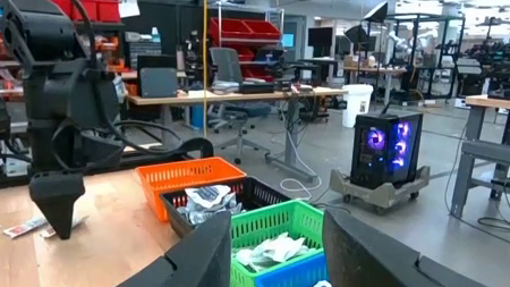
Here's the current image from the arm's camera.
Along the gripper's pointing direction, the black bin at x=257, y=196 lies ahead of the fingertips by 406 millimetres.
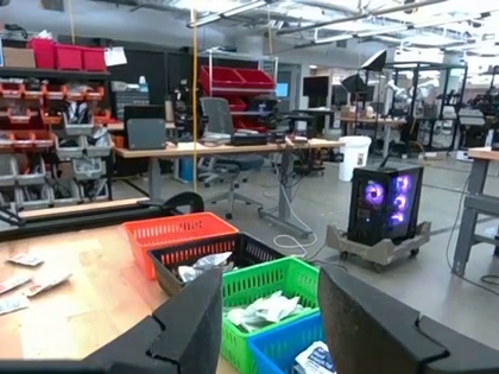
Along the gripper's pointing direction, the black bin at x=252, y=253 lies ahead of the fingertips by 404 millimetres.
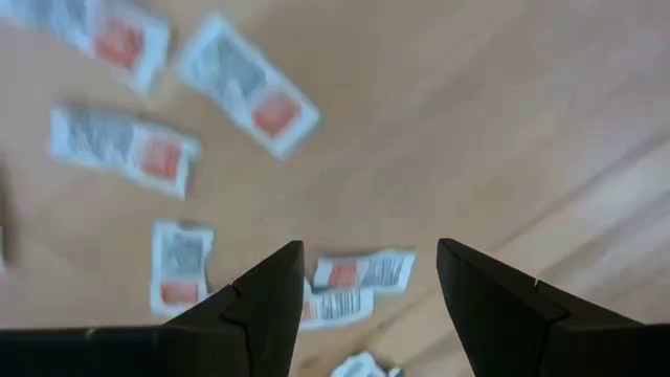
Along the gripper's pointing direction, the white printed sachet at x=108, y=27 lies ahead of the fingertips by 53 millimetres.
